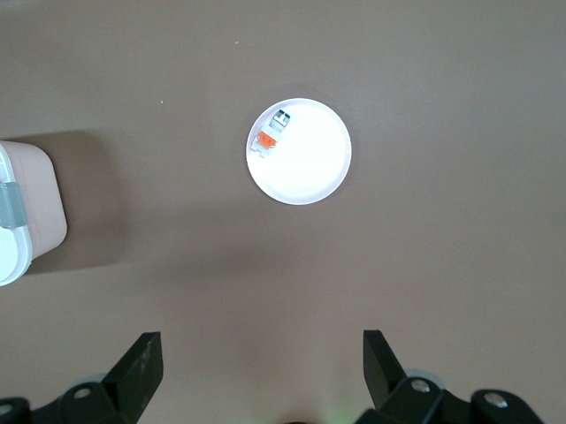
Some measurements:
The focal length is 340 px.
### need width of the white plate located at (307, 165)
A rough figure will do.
183 millimeters

